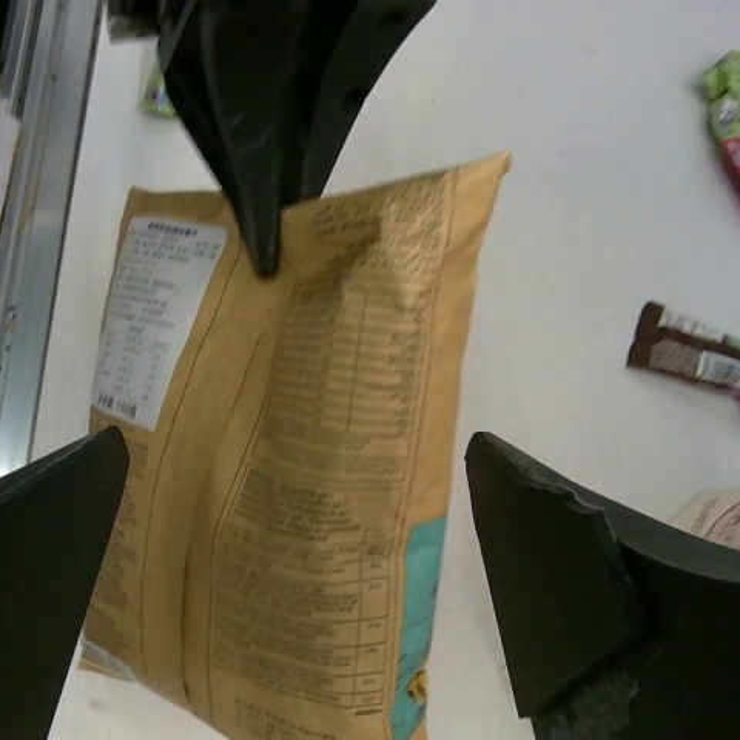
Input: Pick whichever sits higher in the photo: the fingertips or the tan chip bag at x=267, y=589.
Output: the fingertips
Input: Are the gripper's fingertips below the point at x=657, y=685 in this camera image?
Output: no
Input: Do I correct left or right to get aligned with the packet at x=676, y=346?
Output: right
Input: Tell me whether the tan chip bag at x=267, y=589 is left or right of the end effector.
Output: left
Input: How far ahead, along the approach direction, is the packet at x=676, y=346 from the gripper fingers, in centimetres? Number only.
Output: 22.2
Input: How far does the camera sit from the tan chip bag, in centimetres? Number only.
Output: 20.1
